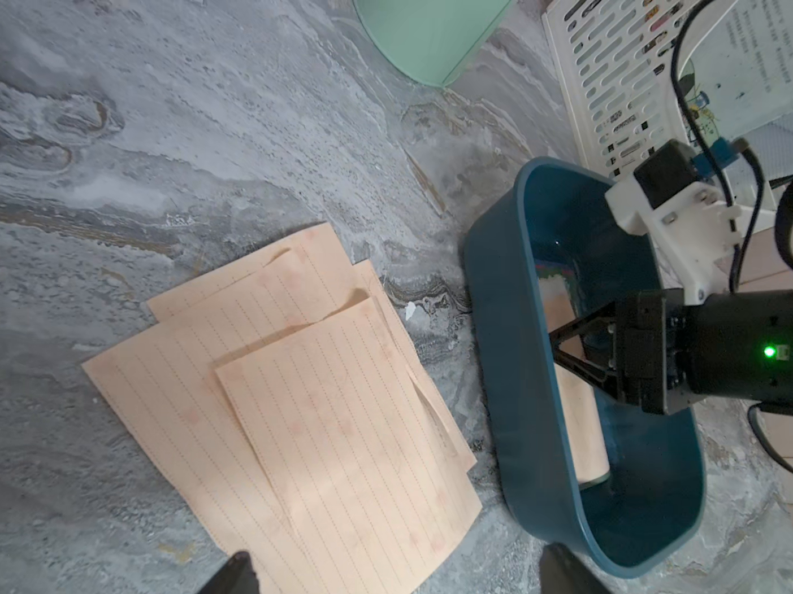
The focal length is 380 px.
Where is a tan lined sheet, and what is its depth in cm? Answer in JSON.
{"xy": [384, 506], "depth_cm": 20.8}
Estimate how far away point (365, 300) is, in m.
0.220
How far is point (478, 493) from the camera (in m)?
0.247
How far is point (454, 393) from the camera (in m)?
0.253
